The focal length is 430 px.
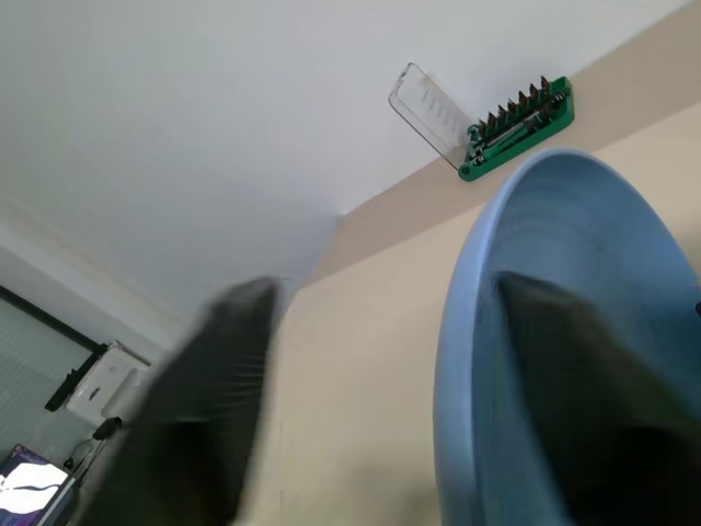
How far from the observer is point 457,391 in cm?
8.4

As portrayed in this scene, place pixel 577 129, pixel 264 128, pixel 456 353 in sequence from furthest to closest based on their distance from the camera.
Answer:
pixel 264 128
pixel 577 129
pixel 456 353

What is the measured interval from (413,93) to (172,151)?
1.731ft

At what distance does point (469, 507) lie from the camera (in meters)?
0.077

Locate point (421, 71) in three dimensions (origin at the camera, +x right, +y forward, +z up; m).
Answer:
(0.110, 0.619, 0.274)

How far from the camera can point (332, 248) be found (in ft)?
2.705

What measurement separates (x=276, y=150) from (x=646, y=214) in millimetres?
705

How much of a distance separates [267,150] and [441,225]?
406 mm

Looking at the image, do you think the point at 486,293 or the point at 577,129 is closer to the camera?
the point at 486,293

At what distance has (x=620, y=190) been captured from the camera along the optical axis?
0.172 m

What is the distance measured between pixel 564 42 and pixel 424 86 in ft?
0.602

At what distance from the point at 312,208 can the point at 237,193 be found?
17.0cm

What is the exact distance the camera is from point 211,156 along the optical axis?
0.864 metres

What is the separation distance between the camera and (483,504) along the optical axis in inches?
3.07

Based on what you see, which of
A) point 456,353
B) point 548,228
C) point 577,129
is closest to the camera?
point 456,353

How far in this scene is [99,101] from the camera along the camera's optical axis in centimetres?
84.8

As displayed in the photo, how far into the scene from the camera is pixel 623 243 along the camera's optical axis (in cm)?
17.8

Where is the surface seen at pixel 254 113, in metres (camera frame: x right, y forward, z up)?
(-0.160, 0.769, 0.265)

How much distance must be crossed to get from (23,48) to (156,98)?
0.279m

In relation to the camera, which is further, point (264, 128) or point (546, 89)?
point (264, 128)

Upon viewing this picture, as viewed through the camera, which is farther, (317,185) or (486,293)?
(317,185)

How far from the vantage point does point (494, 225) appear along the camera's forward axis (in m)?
0.109

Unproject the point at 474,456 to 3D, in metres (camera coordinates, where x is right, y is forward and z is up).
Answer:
(0.024, 0.078, -0.035)
